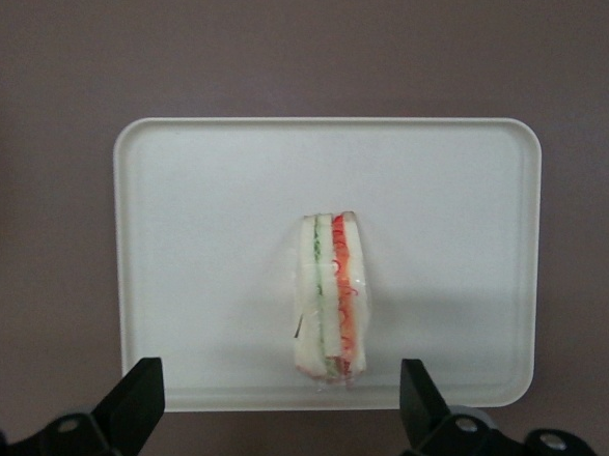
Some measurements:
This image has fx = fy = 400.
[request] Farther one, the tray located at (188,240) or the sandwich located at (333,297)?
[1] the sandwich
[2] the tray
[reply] 2
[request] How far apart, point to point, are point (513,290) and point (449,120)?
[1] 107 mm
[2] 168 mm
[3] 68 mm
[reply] 2
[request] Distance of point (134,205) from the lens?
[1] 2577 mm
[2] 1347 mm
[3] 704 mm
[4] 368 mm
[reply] 4
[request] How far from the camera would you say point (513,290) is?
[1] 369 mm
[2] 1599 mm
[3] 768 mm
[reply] 1
